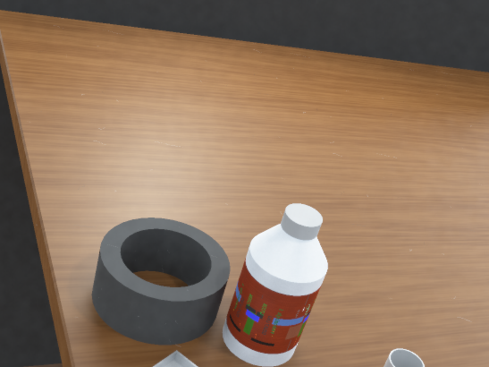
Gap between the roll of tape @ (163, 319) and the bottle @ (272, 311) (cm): 0.9
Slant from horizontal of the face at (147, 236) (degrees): 90
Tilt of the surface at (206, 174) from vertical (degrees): 90
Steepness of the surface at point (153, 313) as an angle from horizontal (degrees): 90
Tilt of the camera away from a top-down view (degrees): 59
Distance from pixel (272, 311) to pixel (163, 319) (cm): 8.6
